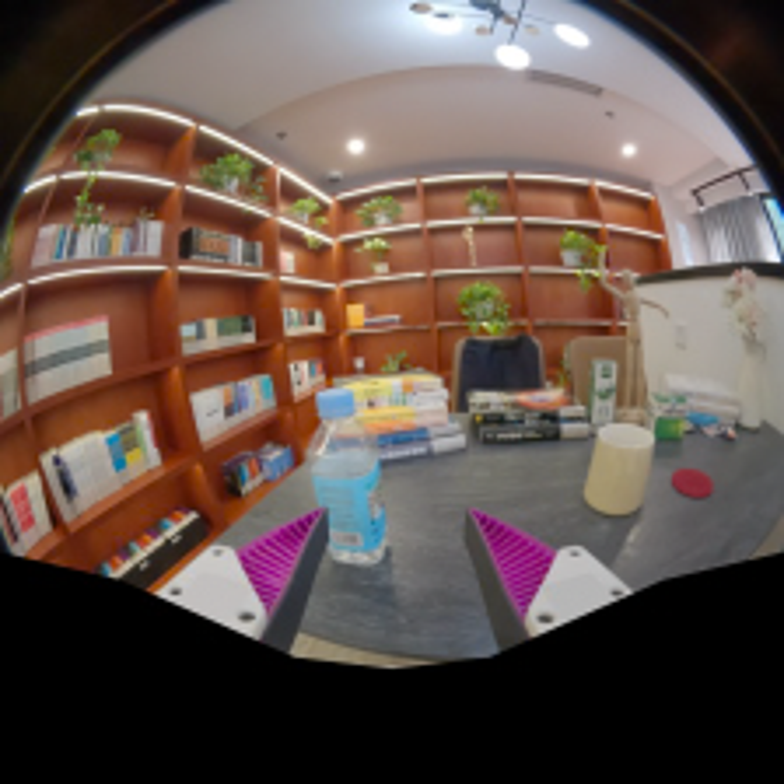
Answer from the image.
Question: If the cup gets towed away from the middle of the image, which side goes first, right or left?
Answer: Right

Question: Sweeping the cup away from the bottle near column 344, row 460 means moving it which way in the image, right or left?
Answer: Right

